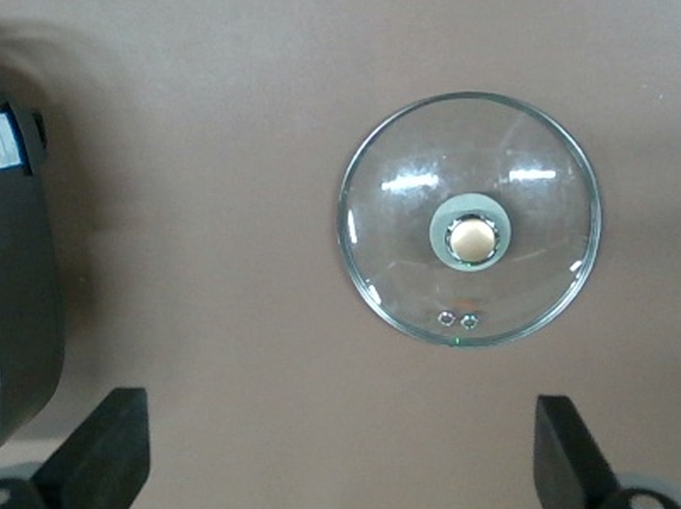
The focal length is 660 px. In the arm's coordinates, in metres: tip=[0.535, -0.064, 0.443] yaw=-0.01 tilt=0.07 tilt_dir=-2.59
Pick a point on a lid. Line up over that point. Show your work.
Lid: pixel (471, 207)
Going straight down, the gripper lands at: (401, 189)
Error right in the picture ≈ 0.061 m
Error up in the picture ≈ -0.010 m
Picture right, in the arm's axes = (cos(yaw), sin(yaw)) = (cos(-0.01), sin(-0.01)) = (1.000, -0.010)
Picture up, in the arm's axes = (-sin(yaw), cos(yaw)) = (0.010, 1.000)
Move = error right × picture right + error up × picture up = 0.061 × (1.000, -0.010) + (-0.010) × (0.010, 1.000) = (0.061, -0.011) m
Goal = tip + move = (0.535, -0.064) + (0.061, -0.011) = (0.596, -0.075) m
Distance to move = √(0.061² + (-0.011)²) = 0.062 m
Lined up to begin with (within 0.02 m)? 0.062 ≥ 0.02, so no
